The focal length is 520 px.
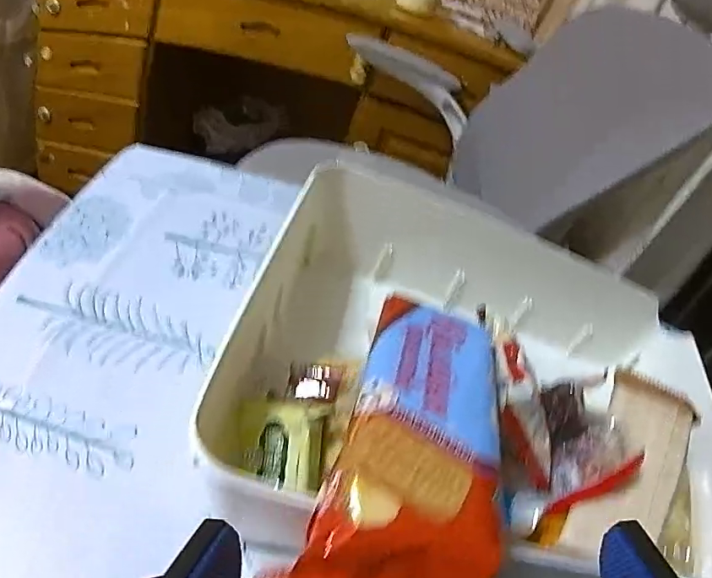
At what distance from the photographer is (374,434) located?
16.1cm

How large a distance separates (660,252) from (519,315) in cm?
29.7

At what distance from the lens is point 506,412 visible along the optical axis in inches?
8.94

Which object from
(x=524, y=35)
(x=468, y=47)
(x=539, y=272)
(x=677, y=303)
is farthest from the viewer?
(x=524, y=35)

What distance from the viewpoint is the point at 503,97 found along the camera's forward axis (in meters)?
0.872

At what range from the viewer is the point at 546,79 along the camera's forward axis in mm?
784

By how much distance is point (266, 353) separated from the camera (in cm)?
32.1

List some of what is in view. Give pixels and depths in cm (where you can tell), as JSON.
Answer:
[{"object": "table", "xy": [22, 358], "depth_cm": 28.4}, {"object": "white bin", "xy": [282, 290]}]

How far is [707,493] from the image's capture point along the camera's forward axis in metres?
0.270

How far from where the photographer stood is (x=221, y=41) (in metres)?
1.001

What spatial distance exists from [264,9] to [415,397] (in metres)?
1.007

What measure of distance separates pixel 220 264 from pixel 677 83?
570 millimetres

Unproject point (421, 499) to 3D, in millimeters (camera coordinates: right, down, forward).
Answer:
(18, 61, 142)

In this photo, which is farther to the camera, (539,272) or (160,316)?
(539,272)

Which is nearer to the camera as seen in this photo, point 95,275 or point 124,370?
point 124,370

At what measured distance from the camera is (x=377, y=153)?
3.693 feet

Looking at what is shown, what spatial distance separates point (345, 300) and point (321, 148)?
664 millimetres

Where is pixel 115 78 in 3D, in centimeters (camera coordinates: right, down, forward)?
(-56.9, -51.8, 106.9)
